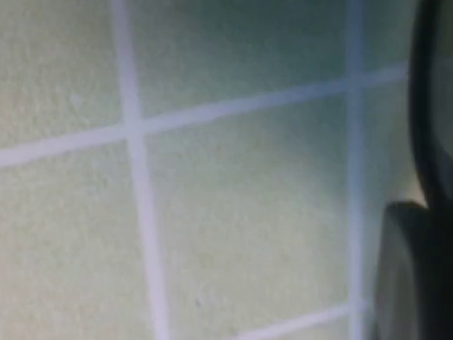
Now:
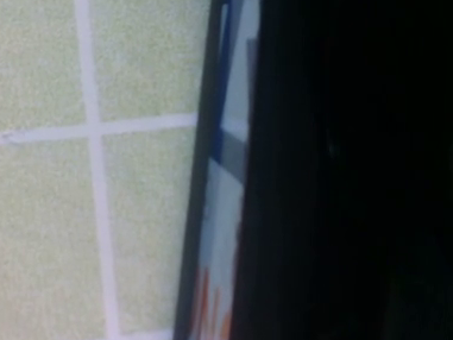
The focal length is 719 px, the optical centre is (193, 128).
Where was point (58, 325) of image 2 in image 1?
out of view
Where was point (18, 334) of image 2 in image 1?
out of view
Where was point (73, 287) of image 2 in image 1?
out of view
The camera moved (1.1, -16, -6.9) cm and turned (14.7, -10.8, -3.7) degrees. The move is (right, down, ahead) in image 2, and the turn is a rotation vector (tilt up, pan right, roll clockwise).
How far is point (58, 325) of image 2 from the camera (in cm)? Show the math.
Match in image 1: out of view, so can't triangulate
Estimated depth ≈ 15.3 cm
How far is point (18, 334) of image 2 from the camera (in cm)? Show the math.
Match in image 1: out of view, so can't triangulate
Estimated depth ≈ 15.2 cm
